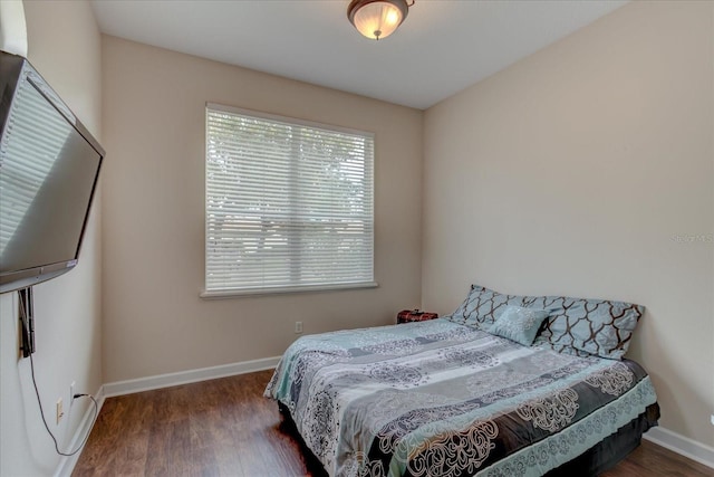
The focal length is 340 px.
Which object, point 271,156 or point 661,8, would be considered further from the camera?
point 271,156

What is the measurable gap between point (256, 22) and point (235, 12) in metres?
0.16

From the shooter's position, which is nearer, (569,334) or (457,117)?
(569,334)

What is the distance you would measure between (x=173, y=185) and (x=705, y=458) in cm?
419

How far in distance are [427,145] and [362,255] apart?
1.62m

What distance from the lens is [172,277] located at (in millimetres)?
2977

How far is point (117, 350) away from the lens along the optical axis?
2791 mm

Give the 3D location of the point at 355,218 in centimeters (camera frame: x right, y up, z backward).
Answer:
(-2, 23, -385)

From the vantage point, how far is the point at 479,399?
5.41 ft

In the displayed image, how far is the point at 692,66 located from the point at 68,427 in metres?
4.26

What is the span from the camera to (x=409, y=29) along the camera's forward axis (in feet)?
8.60

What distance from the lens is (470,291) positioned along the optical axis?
3.51 m

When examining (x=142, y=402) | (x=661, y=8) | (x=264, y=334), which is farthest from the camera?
(x=264, y=334)

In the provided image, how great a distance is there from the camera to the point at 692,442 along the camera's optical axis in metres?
2.03

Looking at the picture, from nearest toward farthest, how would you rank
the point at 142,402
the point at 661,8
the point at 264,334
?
the point at 661,8
the point at 142,402
the point at 264,334

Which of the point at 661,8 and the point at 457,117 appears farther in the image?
the point at 457,117

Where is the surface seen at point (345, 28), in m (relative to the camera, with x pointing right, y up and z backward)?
(-0.09, 1.63, -2.61)

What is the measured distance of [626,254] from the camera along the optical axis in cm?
234

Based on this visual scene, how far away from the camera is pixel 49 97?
110 cm

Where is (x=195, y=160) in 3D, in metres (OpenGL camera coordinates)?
(-1.46, 0.71, -3.04)

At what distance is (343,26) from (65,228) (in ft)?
7.44

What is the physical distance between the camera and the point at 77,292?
2.09m

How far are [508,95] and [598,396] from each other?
2.60 meters
